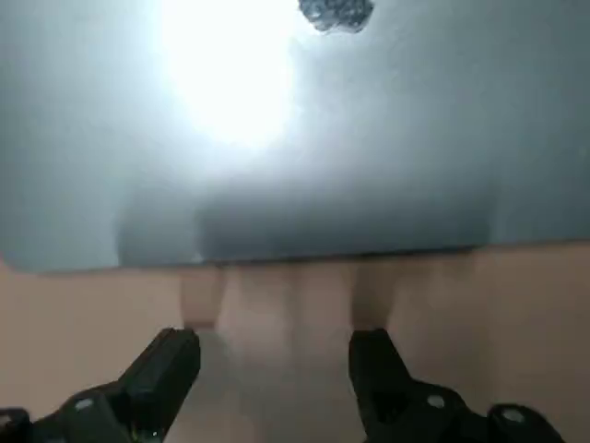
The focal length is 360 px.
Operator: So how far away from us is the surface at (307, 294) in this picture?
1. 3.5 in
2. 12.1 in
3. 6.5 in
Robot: 3. 6.5 in
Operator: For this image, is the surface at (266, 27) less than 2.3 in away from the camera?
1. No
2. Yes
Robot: 1. No
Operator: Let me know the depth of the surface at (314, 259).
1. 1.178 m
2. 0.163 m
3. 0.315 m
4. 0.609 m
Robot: 2. 0.163 m
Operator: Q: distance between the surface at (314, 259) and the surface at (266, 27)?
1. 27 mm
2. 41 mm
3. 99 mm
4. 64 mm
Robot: 3. 99 mm
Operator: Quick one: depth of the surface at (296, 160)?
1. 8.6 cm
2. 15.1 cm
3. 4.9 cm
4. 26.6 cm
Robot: 2. 15.1 cm
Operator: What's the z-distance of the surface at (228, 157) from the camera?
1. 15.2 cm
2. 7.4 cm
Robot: 1. 15.2 cm
